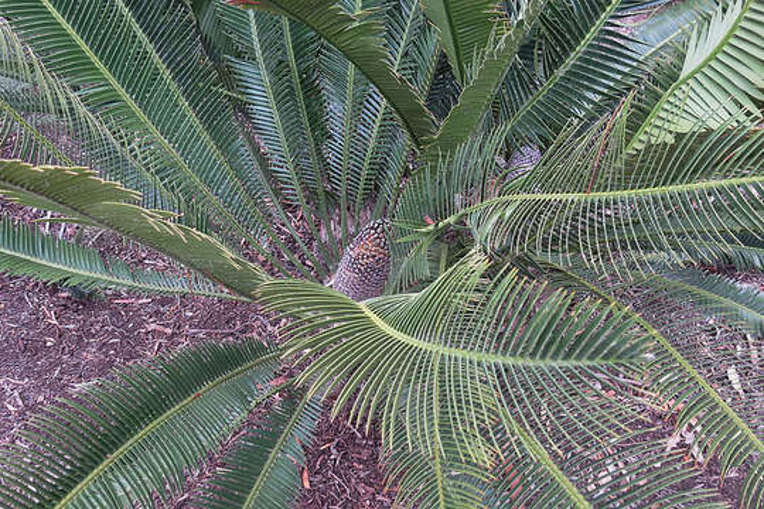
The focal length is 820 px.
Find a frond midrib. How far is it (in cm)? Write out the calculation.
Location: (480, 357)
Edge pixels: (364, 314), (621, 362)
Span in the image = √((621 − 364)² + (362 − 314)²) = 261 px
True span ≈ 46.0 cm
Depth = focal length × true span / span in the image = 820 × 46.0 / 261 = 144.5 cm
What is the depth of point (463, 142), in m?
1.94
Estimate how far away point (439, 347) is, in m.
1.47
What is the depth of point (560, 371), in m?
1.38
